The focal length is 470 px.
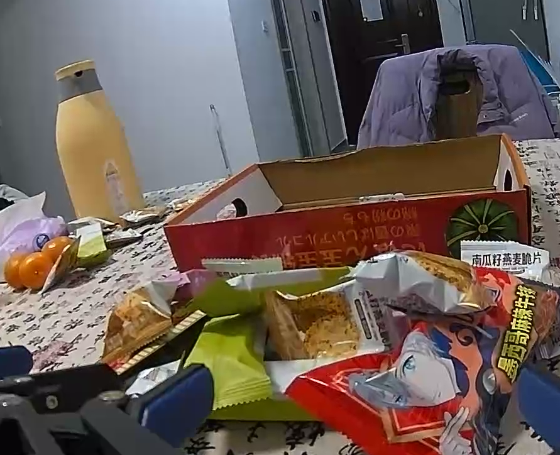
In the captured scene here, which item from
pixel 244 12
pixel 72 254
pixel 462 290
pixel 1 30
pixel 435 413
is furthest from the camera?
pixel 1 30

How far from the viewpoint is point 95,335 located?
0.416 meters

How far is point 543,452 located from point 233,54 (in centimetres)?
299.7

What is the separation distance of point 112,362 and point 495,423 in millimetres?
244

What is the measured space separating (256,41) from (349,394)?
3.312 meters

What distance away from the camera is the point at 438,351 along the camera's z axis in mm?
200

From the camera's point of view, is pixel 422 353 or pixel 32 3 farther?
pixel 32 3

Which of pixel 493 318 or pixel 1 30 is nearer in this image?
pixel 493 318

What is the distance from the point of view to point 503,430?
190mm

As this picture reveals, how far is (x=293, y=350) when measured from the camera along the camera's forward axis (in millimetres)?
280

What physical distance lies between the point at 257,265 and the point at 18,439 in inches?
10.95

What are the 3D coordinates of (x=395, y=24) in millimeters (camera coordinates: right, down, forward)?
(1115, -2139, 4454)

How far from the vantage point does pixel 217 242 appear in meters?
0.420

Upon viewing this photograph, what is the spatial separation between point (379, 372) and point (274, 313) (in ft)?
0.311

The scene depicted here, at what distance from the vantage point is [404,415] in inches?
7.31

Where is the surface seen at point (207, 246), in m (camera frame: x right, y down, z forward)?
(-0.066, 0.016, 0.426)

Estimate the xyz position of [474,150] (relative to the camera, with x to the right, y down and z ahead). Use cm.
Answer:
(22.7, -9.4, 51.5)

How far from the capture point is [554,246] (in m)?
0.357

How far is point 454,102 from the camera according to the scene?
4.125 ft

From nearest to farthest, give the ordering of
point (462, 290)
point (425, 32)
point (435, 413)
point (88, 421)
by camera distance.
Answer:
point (88, 421)
point (435, 413)
point (462, 290)
point (425, 32)

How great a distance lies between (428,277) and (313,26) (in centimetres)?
465.5

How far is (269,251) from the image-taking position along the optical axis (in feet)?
1.327
